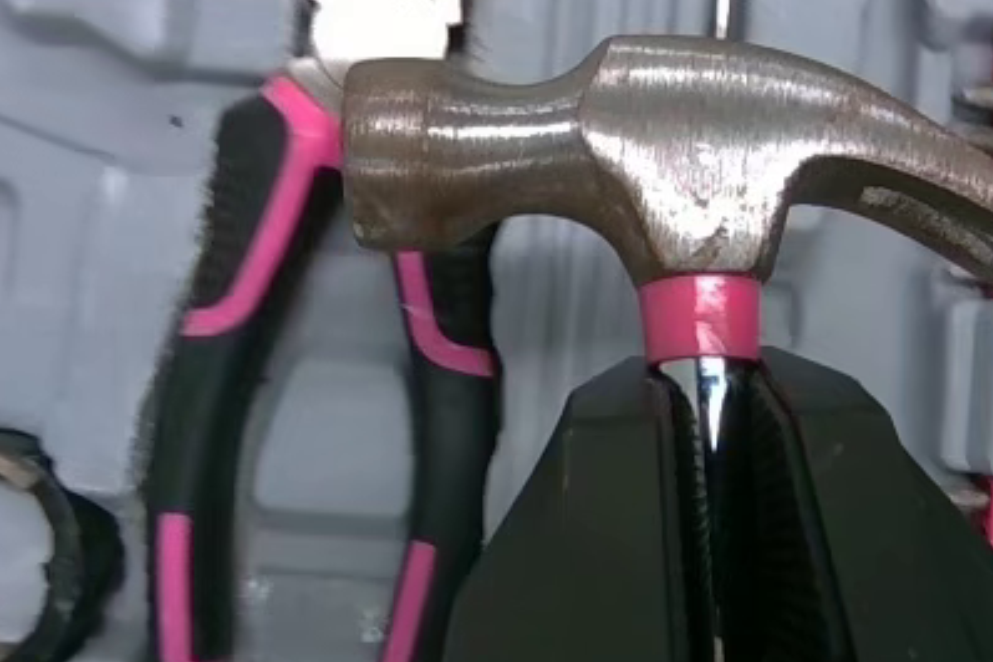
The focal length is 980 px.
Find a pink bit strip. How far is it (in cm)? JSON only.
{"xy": [314, 148], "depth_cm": 15.7}
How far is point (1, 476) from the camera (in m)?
0.161
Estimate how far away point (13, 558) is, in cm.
16.1
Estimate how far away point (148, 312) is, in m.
0.164
